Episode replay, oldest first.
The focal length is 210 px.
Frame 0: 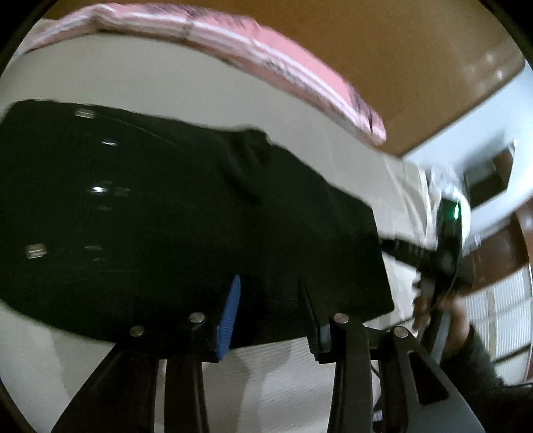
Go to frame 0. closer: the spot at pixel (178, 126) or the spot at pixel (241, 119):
spot at pixel (178, 126)
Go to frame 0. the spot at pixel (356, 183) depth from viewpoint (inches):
16.4
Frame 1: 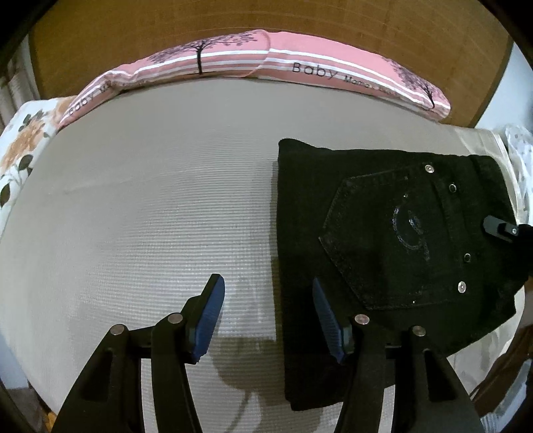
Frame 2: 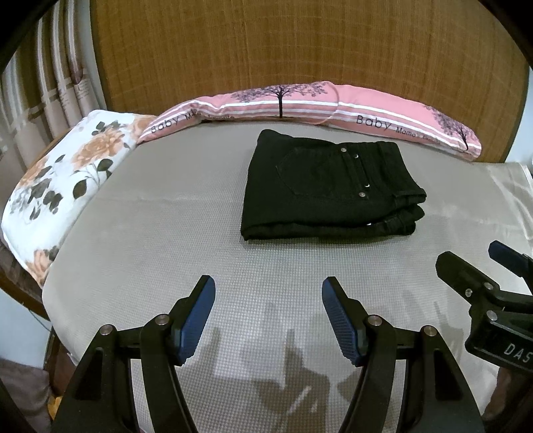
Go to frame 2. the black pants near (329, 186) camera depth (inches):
11.0
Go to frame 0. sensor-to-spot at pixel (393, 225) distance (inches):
19.1
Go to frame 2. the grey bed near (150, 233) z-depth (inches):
11.1
